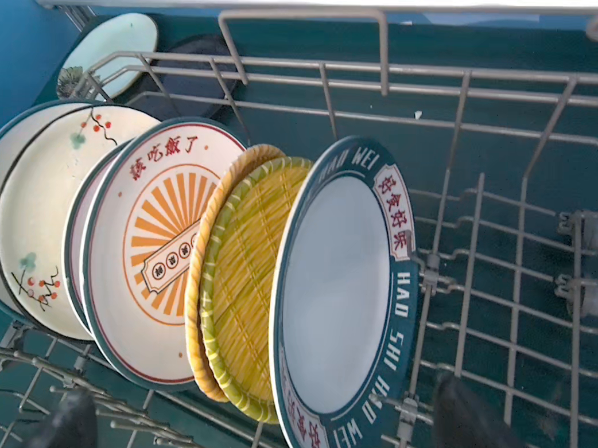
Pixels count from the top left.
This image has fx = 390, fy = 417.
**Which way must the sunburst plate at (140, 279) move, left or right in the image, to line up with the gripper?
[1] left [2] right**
2

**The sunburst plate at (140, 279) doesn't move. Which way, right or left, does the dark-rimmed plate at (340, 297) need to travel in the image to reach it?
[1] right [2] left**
2

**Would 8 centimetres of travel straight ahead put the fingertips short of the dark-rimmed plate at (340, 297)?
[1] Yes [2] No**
1

